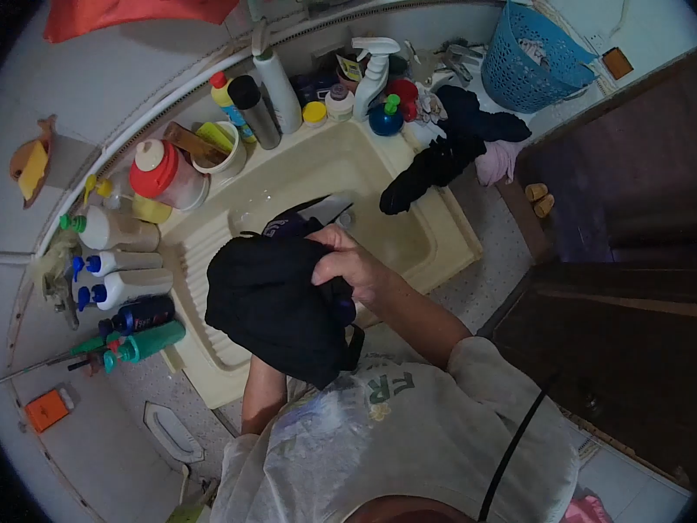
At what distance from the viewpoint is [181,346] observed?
0.57m

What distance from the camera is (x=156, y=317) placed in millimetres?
490

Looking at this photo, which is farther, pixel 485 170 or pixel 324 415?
pixel 485 170

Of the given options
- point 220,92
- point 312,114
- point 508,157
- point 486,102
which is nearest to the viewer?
point 220,92

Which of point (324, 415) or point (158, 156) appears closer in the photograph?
point (324, 415)

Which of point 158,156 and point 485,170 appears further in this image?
point 485,170

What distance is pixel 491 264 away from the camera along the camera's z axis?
1333 mm

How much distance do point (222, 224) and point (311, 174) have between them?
0.35 m

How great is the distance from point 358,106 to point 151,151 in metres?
0.45

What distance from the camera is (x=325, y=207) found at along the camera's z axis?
1.813ft

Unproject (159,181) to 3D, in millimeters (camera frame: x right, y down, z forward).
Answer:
(-365, -150, 403)

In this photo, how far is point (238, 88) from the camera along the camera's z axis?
36.2cm

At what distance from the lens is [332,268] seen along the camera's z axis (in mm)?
254

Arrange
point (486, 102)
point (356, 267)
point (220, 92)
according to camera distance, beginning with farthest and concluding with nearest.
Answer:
point (486, 102) → point (220, 92) → point (356, 267)

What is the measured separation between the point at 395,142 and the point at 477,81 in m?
0.47

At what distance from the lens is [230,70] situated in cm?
41.9

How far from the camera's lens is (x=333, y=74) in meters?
0.50

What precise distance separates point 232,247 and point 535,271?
5.399 feet

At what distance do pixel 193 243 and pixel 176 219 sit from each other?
86 mm

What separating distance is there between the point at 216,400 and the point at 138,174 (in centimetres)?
56.3

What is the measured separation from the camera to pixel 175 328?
53.0 cm

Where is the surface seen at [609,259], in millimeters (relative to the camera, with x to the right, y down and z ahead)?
(1959, -2, 1289)

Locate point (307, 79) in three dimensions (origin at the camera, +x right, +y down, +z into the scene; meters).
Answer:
(-0.099, -0.410, 0.501)
